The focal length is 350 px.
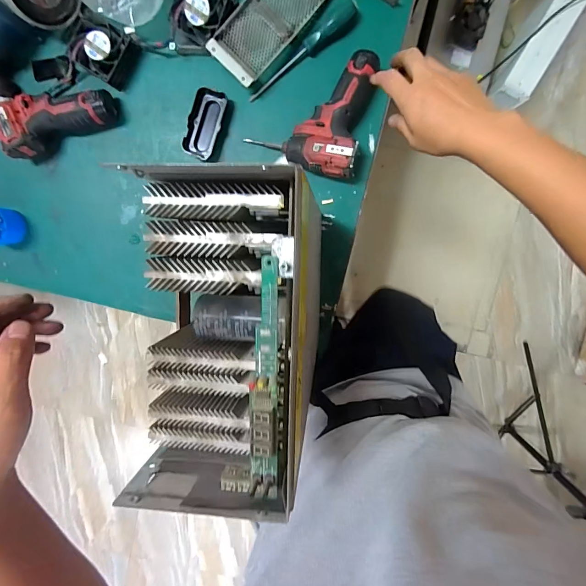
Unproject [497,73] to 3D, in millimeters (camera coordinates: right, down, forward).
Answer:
(669, -718, 1113)

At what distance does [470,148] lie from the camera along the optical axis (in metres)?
0.350

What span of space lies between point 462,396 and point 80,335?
153.5cm

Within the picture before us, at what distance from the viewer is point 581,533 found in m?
0.214

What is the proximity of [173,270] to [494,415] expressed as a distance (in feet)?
5.335

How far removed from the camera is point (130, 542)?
5.554ft

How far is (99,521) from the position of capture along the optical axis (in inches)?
65.51

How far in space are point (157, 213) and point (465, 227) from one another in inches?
54.20

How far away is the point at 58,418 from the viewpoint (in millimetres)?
1600

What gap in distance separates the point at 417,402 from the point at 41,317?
1.275 ft

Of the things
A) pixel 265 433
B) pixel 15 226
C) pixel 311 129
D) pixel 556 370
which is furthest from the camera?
pixel 556 370

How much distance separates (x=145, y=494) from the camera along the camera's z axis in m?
0.244

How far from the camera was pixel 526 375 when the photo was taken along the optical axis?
1.456m

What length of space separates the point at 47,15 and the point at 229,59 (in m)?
0.311

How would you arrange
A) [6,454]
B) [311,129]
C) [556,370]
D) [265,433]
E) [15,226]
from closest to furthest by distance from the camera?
[265,433] → [6,454] → [311,129] → [15,226] → [556,370]

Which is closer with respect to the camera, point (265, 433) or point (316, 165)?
point (265, 433)

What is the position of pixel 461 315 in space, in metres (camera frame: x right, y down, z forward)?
(0.684, 0.090, 1.418)

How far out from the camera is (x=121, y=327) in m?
1.519

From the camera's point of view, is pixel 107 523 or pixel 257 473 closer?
pixel 257 473

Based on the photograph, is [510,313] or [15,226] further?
[510,313]

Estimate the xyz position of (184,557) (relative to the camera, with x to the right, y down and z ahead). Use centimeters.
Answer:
(-50.2, 122.1, 167.3)

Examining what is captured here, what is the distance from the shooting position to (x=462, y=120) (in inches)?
13.62

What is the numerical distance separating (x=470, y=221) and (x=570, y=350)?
66.8 cm
